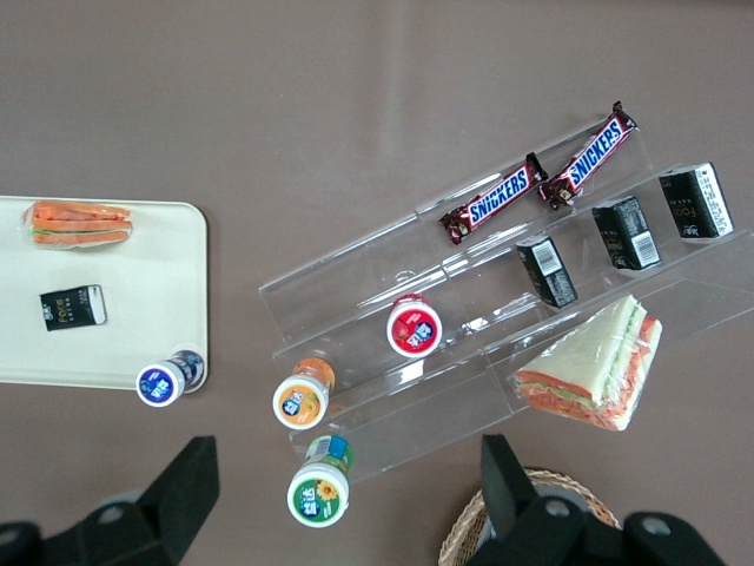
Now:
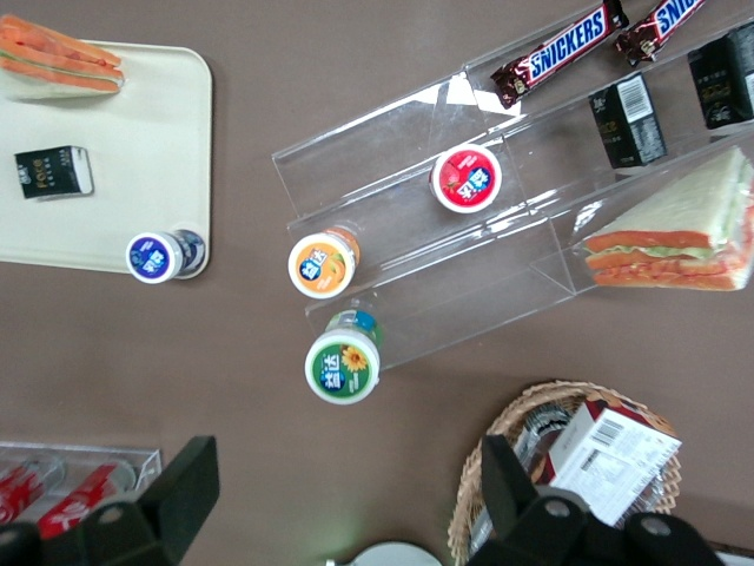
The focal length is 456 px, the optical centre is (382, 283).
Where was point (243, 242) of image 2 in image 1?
[237, 359]
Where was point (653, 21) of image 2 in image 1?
[567, 175]
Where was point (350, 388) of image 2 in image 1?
[324, 514]
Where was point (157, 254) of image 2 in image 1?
[163, 382]
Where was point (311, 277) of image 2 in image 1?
[292, 413]
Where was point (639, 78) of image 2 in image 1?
[548, 242]
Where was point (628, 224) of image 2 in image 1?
[544, 367]
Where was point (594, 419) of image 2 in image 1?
hidden
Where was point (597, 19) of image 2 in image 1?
[521, 176]
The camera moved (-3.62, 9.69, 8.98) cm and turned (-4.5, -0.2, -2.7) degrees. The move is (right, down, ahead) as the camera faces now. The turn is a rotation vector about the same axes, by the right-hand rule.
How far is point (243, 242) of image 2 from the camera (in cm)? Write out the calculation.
In image 1: (237, 359)
Lens distortion: small
With the camera's turn undone = (237, 359) rotated by (4.5, 0.2, 2.7) degrees = (238, 316)
Parallax in y = 316 - 242 = 74 px
Pixels from centre = 316 - 283 = 33 px
Depth = (focal length * move down - pixels from centre * move ahead) / parallax = (456 * 9.69 - 33 * 8.98) / 74 = (4418.64 - 296.34) / 74 = 4122.3 / 74 = 55.7 cm
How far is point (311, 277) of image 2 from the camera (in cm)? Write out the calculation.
In image 1: (292, 413)
Lens distortion: small
With the camera's turn undone = (292, 413) rotated by (4.5, 0.2, 2.7) degrees = (290, 371)
Parallax in y = 371 - 277 = 94 px
Pixels from centre = 371 - 283 = 88 px
Depth = (focal length * move down - pixels from centre * move ahead) / parallax = (456 * 9.69 - 88 * 8.98) / 94 = (4418.64 - 790.24) / 94 = 3628.4 / 94 = 38.6 cm
